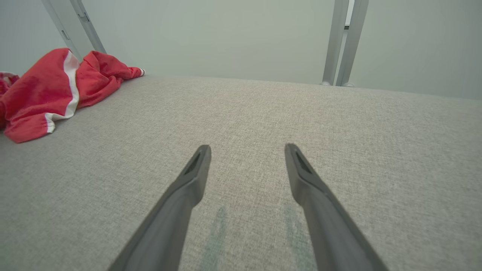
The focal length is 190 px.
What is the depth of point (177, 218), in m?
0.066
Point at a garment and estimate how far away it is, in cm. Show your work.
Position in the image: (38, 94)
Edges: (51, 51), (76, 110)
Apparent size = √((76 − 51)² + (110 − 51)²) = 64 px
Actual size ≈ 9.6 cm
Depth = focal length × actual size ÷ apparent size = 190 × 9.6 ÷ 64 = 28.5 cm
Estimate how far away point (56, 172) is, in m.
0.190
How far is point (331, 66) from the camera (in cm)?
55.8
